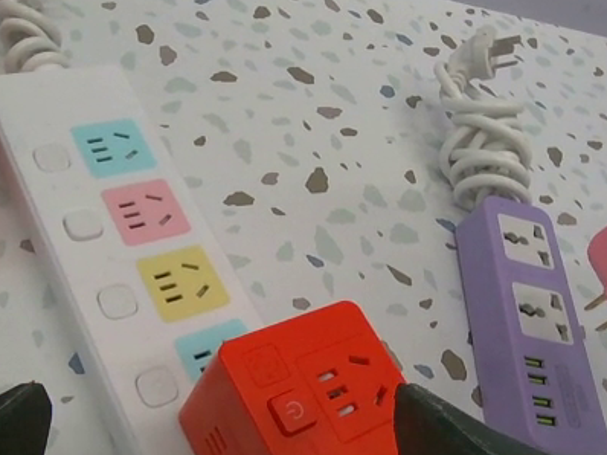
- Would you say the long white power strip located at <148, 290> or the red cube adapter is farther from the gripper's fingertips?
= long white power strip
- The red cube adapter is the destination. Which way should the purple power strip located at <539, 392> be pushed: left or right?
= left
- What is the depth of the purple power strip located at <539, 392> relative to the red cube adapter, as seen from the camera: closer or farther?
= farther
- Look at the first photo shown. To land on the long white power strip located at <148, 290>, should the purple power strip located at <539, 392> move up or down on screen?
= up
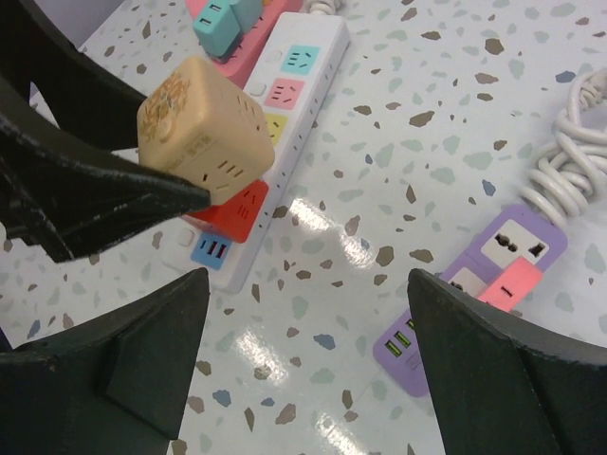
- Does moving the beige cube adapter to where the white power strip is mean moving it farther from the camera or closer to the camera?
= farther
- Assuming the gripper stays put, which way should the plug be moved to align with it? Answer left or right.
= right
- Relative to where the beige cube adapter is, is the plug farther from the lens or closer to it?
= farther
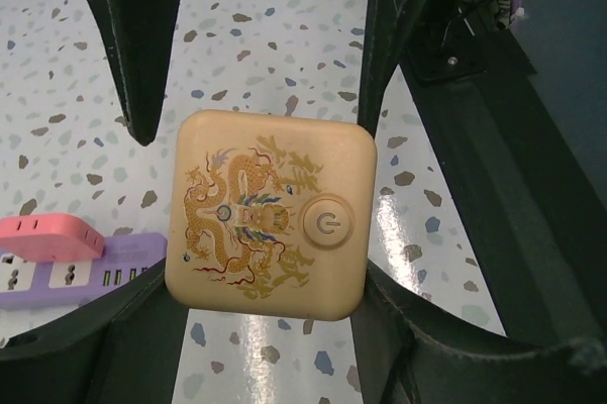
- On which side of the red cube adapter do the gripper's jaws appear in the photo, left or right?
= right
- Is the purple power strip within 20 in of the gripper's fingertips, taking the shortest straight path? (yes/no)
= yes
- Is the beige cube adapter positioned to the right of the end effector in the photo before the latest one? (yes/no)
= no
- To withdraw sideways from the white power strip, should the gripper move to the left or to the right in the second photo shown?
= right
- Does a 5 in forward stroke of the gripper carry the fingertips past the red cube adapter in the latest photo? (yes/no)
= yes
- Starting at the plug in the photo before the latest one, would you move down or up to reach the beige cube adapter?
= down
